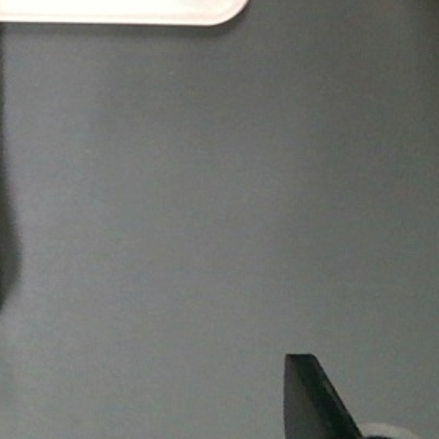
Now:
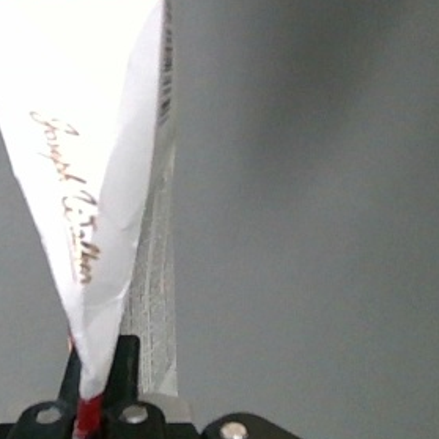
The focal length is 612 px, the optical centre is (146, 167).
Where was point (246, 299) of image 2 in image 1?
[281, 416]
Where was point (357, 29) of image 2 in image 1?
[294, 122]
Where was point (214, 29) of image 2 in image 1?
[159, 167]
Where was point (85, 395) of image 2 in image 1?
on the gripper
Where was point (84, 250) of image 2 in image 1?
moved
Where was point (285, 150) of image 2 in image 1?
[267, 257]
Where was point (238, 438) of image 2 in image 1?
on the gripper
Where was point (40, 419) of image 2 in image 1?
on the gripper
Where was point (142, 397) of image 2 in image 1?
on the gripper
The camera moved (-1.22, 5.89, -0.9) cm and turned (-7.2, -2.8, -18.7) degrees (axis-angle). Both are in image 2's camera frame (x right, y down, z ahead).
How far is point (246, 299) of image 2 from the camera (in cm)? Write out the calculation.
In image 1: (281, 416)
Lens distortion: small
Without the rotation = (281, 416) rotated by (7.2, 2.8, 18.7) degrees = (233, 366)
Disparity in y = 366 - 299 = 67 px
Pixels from centre = 366 - 167 = 199 px
Depth = (focal length * move down - pixels from centre * move ahead) / disparity = (612 * 5.89 - 199 * (-0.9)) / 67 = (3604.68 - (-179.1)) / 67 = 3783.78 / 67 = 56.5 cm
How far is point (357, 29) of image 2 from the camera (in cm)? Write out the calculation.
In image 1: (294, 122)
Lens distortion: small
Without the rotation = (294, 122) rotated by (7.2, 2.8, 18.7) degrees = (347, 100)
Disparity in y = 100 - 29 = 71 px
Pixels from centre = 100 - 167 = -67 px
Depth = (focal length * move down - pixels from centre * move ahead) / disparity = (612 * 5.89 - (-67) * (-0.9)) / 71 = (3604.68 - 60.3) / 71 = 3544.38 / 71 = 49.9 cm
